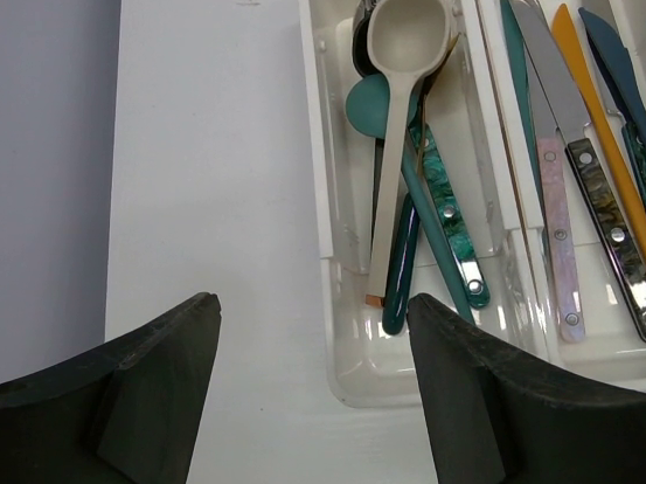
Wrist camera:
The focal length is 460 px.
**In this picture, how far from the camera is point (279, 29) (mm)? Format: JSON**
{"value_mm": 355}

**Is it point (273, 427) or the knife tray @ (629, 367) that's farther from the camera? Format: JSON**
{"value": "point (273, 427)"}

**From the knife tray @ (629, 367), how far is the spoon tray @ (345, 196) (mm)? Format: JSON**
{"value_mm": 173}

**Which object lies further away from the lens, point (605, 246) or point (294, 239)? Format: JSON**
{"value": "point (294, 239)"}

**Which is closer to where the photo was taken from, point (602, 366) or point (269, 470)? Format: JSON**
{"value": "point (602, 366)"}

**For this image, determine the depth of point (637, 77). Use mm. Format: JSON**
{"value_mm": 259}

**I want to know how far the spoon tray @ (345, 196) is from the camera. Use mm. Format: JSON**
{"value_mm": 273}

